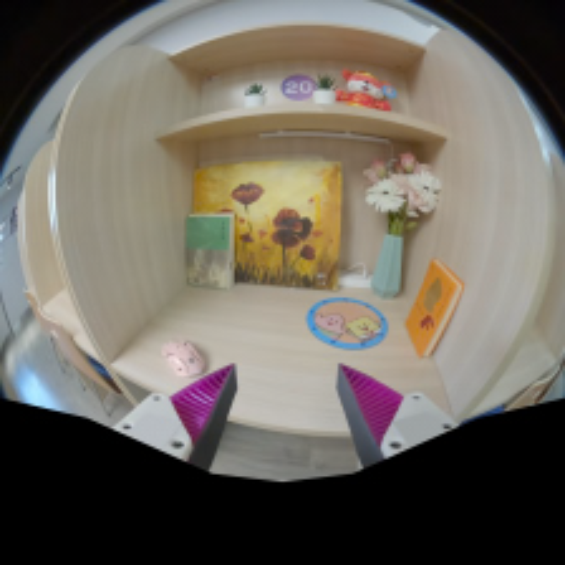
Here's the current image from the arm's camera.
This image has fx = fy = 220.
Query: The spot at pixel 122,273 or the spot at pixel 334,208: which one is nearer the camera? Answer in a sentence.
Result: It looks like the spot at pixel 122,273 is nearer.
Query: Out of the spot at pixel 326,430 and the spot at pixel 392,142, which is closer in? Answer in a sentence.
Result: The spot at pixel 326,430 is nearer.
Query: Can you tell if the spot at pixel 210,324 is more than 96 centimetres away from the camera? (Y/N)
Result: N
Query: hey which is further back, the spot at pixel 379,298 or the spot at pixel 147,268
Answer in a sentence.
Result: The spot at pixel 379,298 is more distant.
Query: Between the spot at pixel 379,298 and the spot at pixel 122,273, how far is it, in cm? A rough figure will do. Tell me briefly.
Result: Somewhere around 73 centimetres.
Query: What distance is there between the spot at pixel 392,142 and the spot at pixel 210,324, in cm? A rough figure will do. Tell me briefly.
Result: Roughly 77 centimetres in a straight line.
